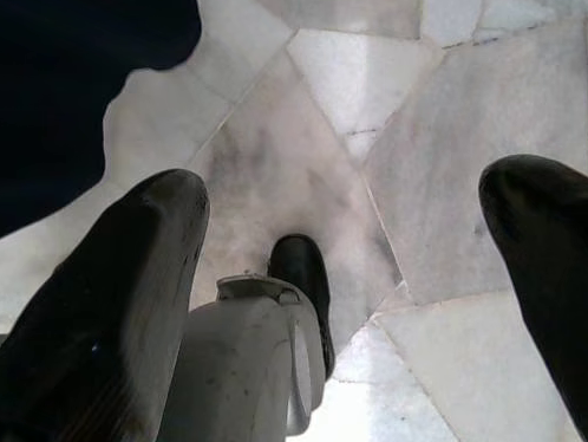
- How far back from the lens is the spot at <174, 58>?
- About 55.9 cm.
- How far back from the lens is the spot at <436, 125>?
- About 59.7 cm.
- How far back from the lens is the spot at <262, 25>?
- About 60.0 cm.
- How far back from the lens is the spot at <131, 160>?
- About 62.6 cm.
